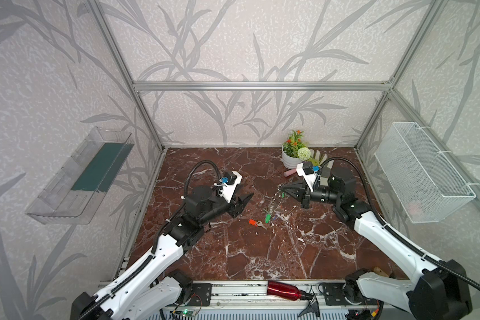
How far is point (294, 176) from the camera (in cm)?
110.7
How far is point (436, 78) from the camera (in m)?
0.77
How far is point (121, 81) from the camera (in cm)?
91.8
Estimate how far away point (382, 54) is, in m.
0.89
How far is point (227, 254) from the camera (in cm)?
84.6
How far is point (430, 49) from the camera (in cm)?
79.2
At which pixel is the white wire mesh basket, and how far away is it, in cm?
(426, 185), 65.4 cm
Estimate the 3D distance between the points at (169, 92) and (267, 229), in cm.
79.6
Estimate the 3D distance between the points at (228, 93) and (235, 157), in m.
0.35
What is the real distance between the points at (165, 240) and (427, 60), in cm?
111.0
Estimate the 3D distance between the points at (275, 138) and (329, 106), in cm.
34.5
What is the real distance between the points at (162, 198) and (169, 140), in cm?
39.4
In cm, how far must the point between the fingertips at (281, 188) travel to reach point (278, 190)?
1.5
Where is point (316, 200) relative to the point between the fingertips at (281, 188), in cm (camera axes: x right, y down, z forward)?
10.5, 3.5, -5.1
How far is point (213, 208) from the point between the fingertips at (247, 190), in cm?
15.3
